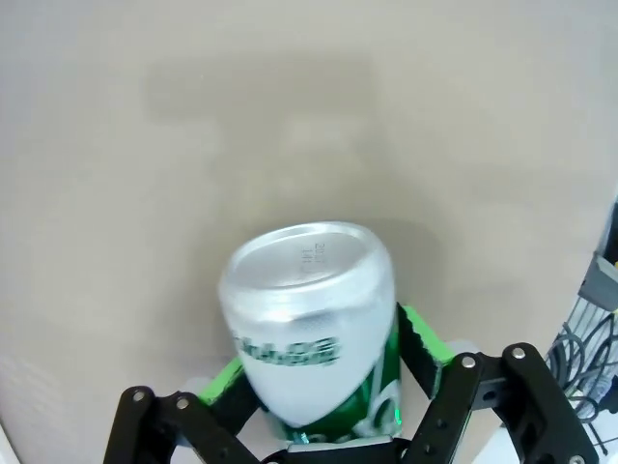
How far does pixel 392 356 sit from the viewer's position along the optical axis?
103 mm

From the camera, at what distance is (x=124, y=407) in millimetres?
89

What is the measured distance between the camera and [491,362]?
0.100m

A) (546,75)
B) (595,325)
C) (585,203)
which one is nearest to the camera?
(546,75)

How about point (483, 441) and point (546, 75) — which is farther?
point (483, 441)

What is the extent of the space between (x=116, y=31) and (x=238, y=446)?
133 millimetres

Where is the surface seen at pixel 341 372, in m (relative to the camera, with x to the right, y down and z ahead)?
(0.008, 0.036, 0.089)

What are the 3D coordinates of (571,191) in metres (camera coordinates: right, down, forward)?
(0.129, -0.023, 0.138)

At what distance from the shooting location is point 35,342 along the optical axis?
0.404 feet

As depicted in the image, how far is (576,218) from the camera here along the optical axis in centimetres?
14.4

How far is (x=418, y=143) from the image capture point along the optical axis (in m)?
0.120

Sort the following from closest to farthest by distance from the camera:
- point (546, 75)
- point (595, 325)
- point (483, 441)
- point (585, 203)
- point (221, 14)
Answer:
1. point (221, 14)
2. point (546, 75)
3. point (585, 203)
4. point (483, 441)
5. point (595, 325)

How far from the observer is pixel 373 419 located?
0.324 feet

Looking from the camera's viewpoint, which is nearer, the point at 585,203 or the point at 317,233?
the point at 317,233

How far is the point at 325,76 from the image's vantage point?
108 millimetres

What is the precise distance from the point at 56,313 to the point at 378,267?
13.3 cm

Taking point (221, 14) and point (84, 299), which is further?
point (84, 299)

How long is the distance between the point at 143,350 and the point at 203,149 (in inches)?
3.43

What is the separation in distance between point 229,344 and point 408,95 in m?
0.118

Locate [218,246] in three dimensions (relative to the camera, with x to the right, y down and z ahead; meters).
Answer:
(-0.032, 0.003, 0.122)

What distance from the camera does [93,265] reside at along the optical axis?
117 mm

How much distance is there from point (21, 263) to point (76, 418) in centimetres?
9.1
